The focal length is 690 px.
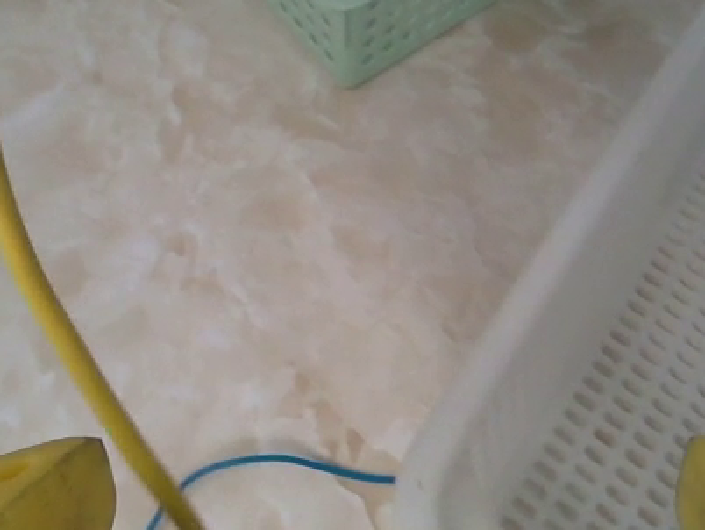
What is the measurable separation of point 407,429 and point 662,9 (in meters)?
0.317

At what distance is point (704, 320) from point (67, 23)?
15.65 inches

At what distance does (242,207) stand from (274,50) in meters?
0.107

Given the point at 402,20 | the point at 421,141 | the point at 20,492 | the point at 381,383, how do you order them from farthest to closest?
the point at 421,141 > the point at 402,20 > the point at 381,383 > the point at 20,492

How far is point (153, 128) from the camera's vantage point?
15.22 inches

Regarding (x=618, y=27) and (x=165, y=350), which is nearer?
(x=165, y=350)

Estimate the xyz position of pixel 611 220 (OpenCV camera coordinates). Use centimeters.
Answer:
(10.2, -1.8, 26.6)

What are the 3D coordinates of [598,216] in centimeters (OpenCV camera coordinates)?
(9.2, -1.8, 25.2)

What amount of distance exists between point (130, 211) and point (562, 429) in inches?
9.52

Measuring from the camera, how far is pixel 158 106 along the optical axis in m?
0.392

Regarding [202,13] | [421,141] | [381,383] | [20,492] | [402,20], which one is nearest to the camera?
[20,492]

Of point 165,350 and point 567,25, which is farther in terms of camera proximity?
point 567,25

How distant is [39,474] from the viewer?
8.2 cm

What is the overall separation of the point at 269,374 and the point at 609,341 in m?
0.166

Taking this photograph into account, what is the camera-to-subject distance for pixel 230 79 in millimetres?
400

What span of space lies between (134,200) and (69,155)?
47 mm

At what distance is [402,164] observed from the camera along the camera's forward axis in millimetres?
380

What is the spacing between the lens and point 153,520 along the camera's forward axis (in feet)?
1.008

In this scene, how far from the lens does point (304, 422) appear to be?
1.072 feet

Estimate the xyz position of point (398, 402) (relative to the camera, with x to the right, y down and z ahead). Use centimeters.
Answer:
(2.2, 6.4, 33.1)

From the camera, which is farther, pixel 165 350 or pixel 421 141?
pixel 421 141

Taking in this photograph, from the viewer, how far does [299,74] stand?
0.403 m

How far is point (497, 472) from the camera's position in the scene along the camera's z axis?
0.316m
